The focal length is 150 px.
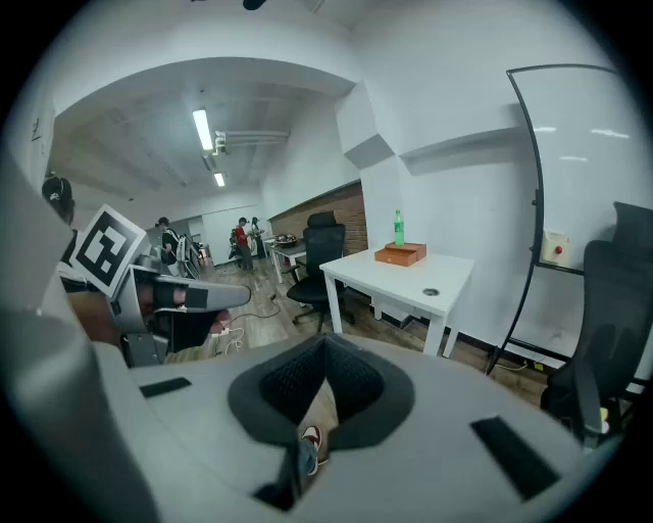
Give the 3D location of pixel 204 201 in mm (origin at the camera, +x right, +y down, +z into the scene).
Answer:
(-4248, -2051, 4451)

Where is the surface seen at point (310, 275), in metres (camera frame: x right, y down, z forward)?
(-0.159, 0.183, 1.768)

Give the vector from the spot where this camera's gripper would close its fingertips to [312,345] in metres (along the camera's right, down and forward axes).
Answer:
(0.000, 0.001, -0.018)

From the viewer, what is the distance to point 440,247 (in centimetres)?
101.9

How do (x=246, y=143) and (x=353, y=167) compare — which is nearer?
(x=353, y=167)

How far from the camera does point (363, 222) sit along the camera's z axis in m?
1.680

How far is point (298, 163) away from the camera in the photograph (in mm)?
2349

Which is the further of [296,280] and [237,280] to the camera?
[237,280]

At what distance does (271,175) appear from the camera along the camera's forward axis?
12.175ft

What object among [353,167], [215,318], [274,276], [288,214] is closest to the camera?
[215,318]

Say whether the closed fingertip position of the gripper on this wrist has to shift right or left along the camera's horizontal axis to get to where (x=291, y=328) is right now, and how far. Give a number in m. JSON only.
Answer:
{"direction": "left", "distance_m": 0.352}

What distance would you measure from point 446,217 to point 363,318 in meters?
1.219

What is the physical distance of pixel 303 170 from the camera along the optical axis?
225.0 cm

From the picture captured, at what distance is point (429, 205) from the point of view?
1010 mm

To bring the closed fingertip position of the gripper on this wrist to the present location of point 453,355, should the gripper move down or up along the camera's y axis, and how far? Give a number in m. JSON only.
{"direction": "down", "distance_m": 0.668}

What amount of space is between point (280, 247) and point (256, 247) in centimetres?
342.7

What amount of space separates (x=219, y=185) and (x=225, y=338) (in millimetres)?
4824

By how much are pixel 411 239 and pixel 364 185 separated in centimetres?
62.7

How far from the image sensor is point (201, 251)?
190.01 inches

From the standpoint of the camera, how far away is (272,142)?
96.47 inches

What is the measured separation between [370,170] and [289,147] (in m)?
2.142

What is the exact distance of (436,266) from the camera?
2.391 feet

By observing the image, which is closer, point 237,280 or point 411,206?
point 411,206

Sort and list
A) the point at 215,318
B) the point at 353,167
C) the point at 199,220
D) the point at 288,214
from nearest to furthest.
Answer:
the point at 215,318 < the point at 353,167 < the point at 288,214 < the point at 199,220

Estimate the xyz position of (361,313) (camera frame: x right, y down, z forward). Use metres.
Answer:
(0.419, 0.602, 1.647)

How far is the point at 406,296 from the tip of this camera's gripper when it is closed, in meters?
0.536

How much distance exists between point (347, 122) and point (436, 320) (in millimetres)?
1470
